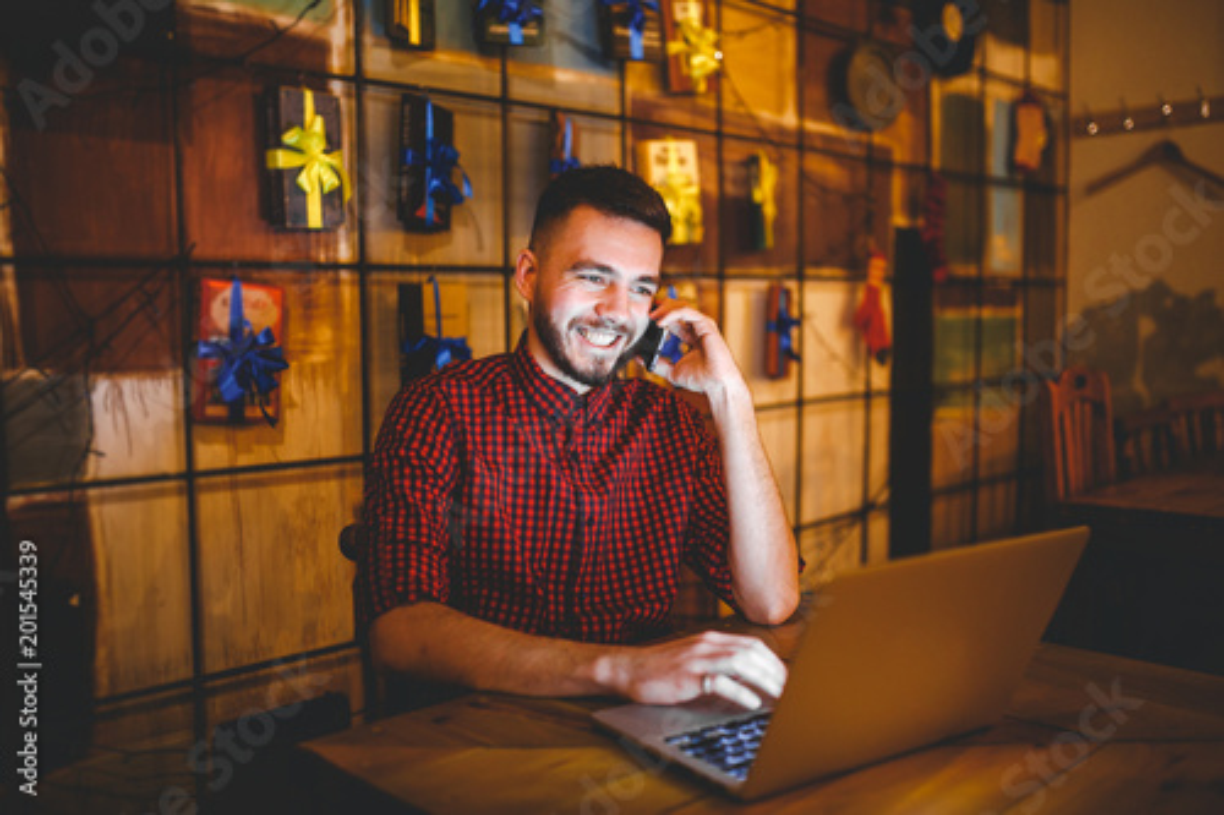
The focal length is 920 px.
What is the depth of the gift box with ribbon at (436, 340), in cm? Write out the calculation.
Edge pixels: (433, 276), (433, 371)
Actual size ≈ 23.8 cm
Apparent size = 371 - 276 = 95 px
Distance = focal length * actual size / apparent size = 920 * 23.8 / 95 = 230.5 cm
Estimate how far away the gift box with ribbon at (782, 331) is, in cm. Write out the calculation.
Edge pixels: (780, 284), (780, 378)
Actual size ≈ 33.7 cm
Apparent size = 378 - 284 = 94 px
Distance = focal length * actual size / apparent size = 920 * 33.7 / 94 = 329.8 cm
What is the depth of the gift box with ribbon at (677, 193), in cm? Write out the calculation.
Edge pixels: (666, 138), (677, 245)
Actual size ≈ 32.8 cm
Apparent size = sqrt((677 - 666)^2 + (245 - 138)^2) = 108 px
Distance = focal length * actual size / apparent size = 920 * 32.8 / 108 = 279.4 cm
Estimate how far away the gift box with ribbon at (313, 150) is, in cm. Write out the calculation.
Edge pixels: (296, 87), (315, 230)
Actual size ≈ 31.9 cm
Apparent size = sqrt((315 - 296)^2 + (230 - 87)^2) = 144 px
Distance = focal length * actual size / apparent size = 920 * 31.9 / 144 = 203.8 cm
